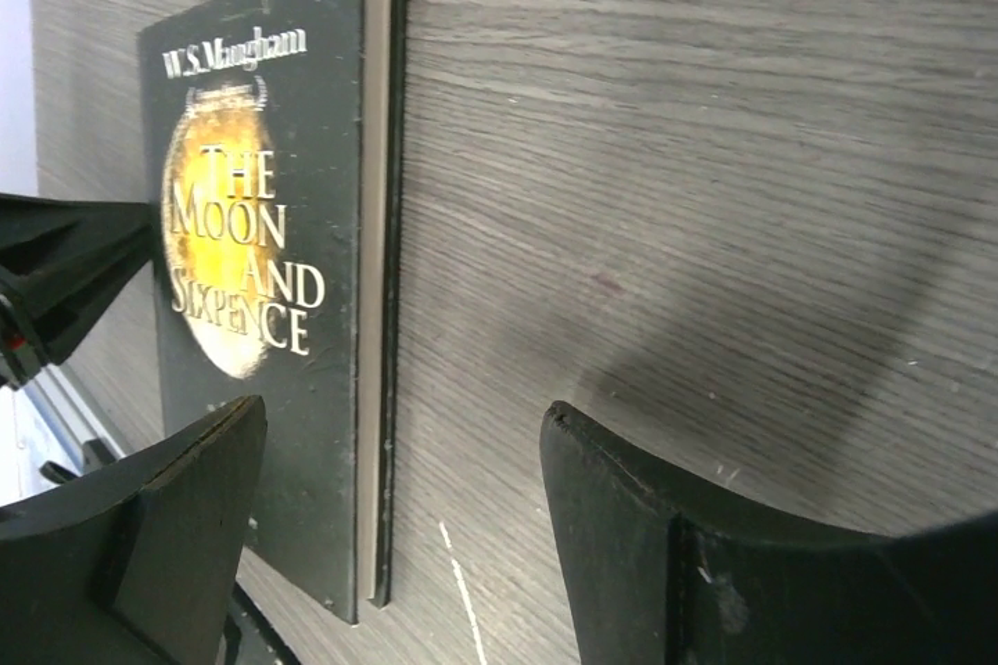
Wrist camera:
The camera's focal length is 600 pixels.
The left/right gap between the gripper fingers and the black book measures 43 mm to the left.
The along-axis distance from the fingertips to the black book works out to 111 mm.
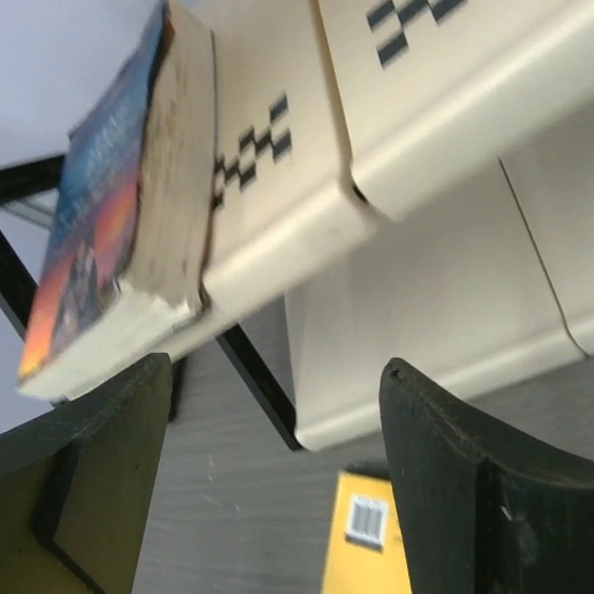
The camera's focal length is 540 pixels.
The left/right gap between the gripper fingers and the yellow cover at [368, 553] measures 61 mm to the right.
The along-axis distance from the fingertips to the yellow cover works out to 20 mm.
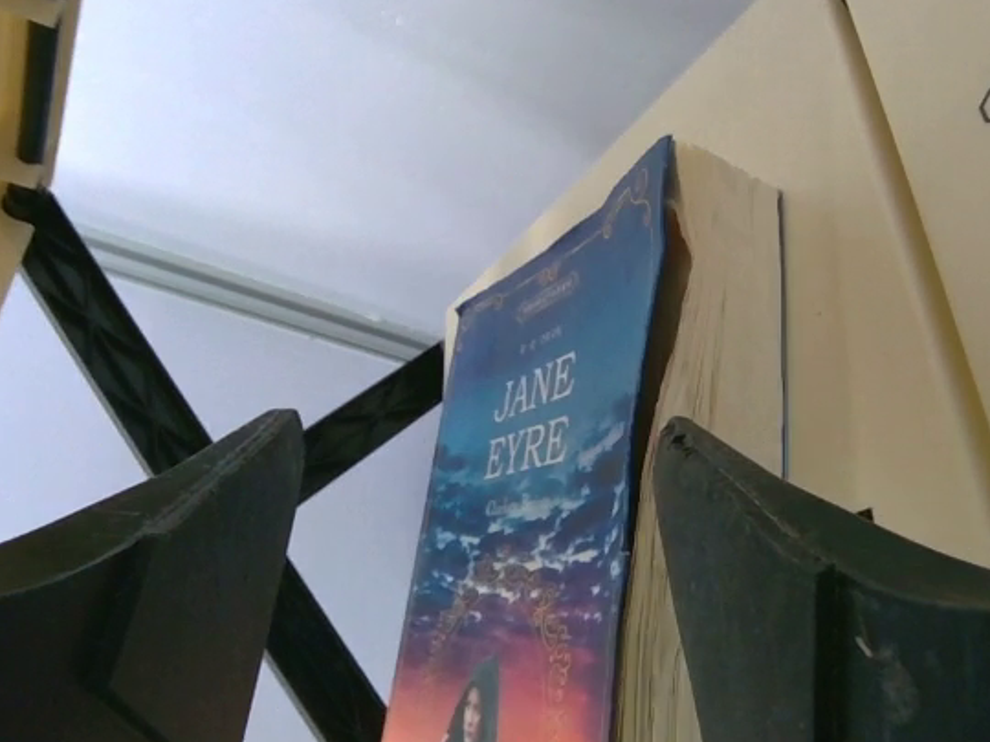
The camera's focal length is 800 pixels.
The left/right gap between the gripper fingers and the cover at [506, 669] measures 7 mm to the right.
